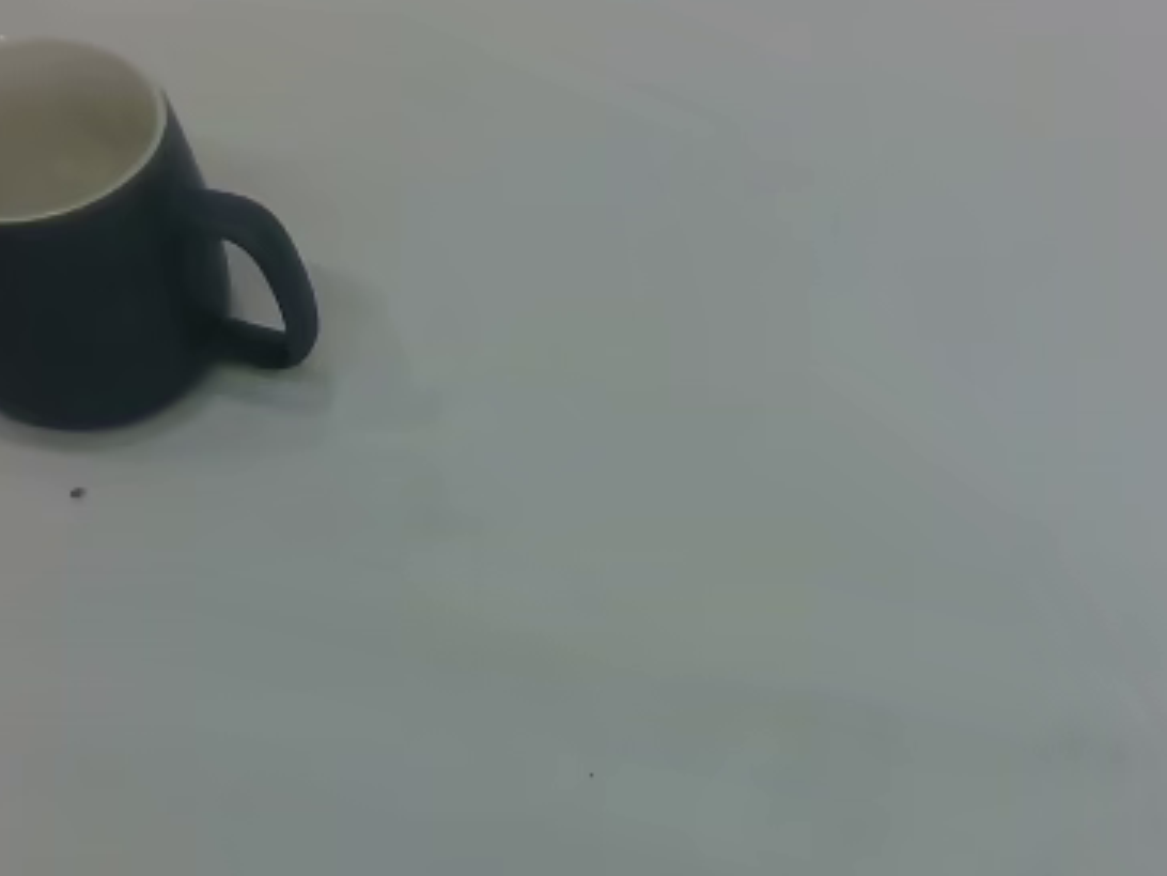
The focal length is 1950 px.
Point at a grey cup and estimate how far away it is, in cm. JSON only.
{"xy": [65, 239], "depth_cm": 53.8}
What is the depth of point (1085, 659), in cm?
56.2
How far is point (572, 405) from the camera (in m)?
0.61
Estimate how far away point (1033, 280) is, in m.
0.64
